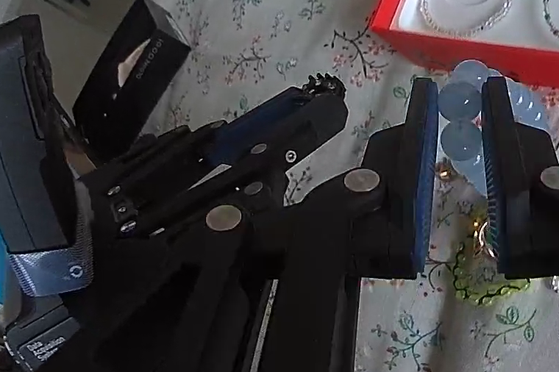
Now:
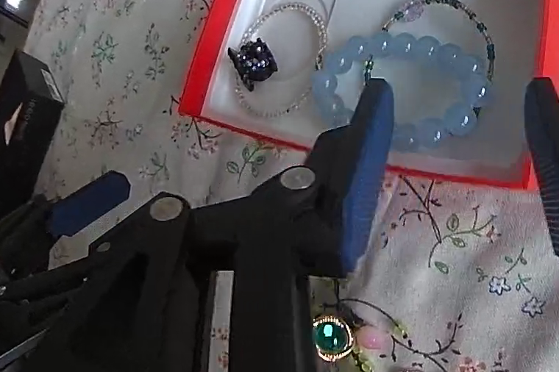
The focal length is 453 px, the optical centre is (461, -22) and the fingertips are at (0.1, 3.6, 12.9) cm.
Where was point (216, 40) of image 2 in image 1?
out of view
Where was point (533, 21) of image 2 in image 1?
out of view
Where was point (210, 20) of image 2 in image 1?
out of view
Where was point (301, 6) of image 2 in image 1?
out of view
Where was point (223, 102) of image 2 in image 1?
[409, 26]
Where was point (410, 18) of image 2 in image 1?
out of view
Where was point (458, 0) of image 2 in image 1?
out of view
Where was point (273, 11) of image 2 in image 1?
out of view
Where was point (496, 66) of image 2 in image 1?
out of view
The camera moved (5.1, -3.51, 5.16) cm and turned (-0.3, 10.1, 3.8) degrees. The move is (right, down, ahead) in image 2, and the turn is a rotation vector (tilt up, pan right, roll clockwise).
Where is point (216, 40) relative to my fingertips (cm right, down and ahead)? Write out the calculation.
Same point in image 1: out of view, so can't triangulate
Depth by eye ≈ 22.2 cm
Right of the camera ≈ -13.5 cm
Down from the camera ≈ 3.5 cm
From the fingertips = (right, down, depth) - fingertips = (-13.5, 3.5, 22.2) - (0.1, 3.6, 12.9) = (-13.6, -0.1, 9.3) cm
Between the fingers? no
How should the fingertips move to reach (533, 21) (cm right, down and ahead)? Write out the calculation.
Same point in image 1: out of view, so can't triangulate
Depth by eye ≈ 17.3 cm
Right of the camera = (x - centre x) × depth / focal length = (533 - 461) × 17.3 / 453 = 2.7 cm
Down from the camera = (y - centre y) × depth / focal length = (21 - (-22)) × 17.3 / 453 = 1.6 cm
From the fingertips = (right, down, depth) - fingertips = (2.7, 1.6, 17.3) - (0.1, 3.6, 12.9) = (2.6, -2.0, 4.4) cm
Between the fingers? no
